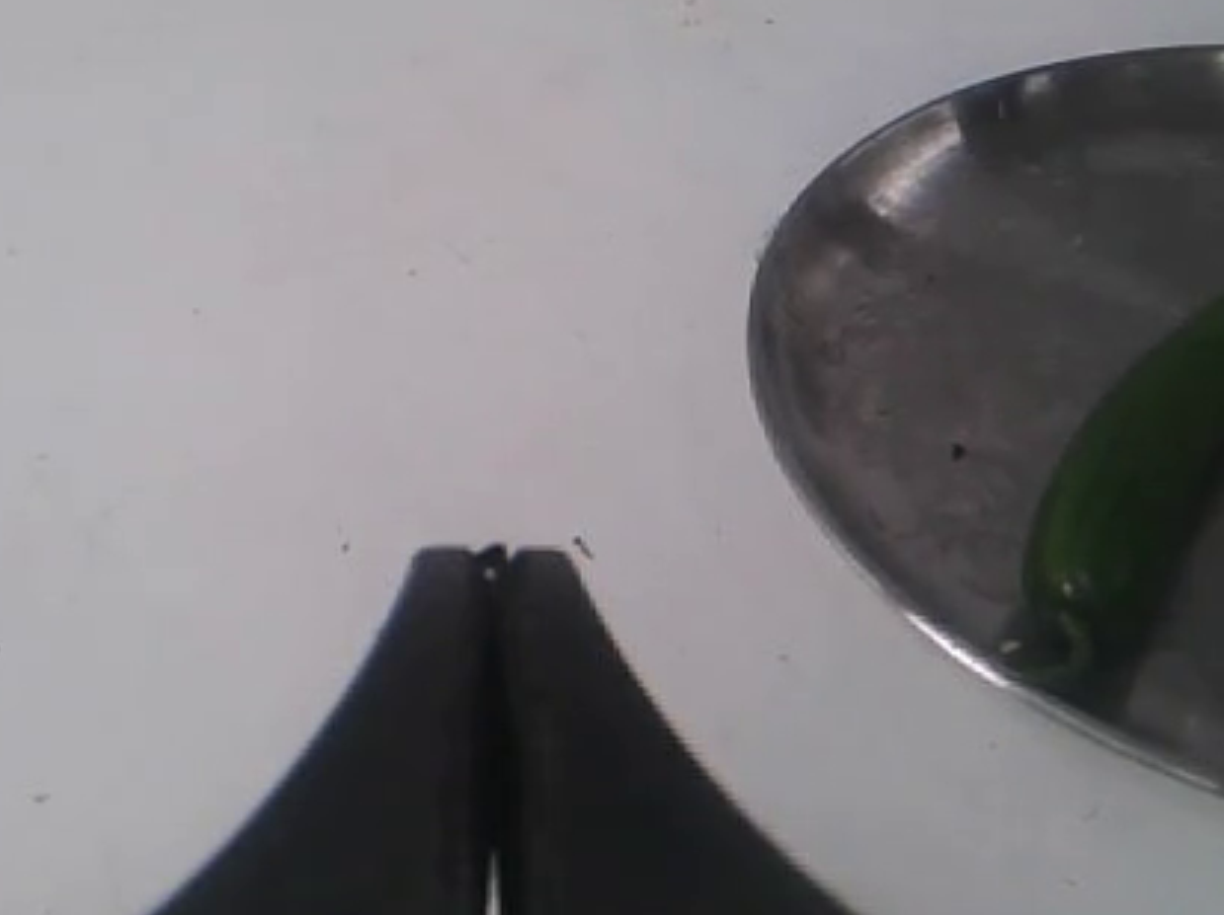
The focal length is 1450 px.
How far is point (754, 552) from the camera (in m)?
0.32
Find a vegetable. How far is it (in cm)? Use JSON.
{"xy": [1118, 507], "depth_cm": 29.4}
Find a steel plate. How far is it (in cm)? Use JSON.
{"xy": [961, 285], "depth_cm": 37.5}
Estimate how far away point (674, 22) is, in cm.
53.6
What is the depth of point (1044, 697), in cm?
27.4
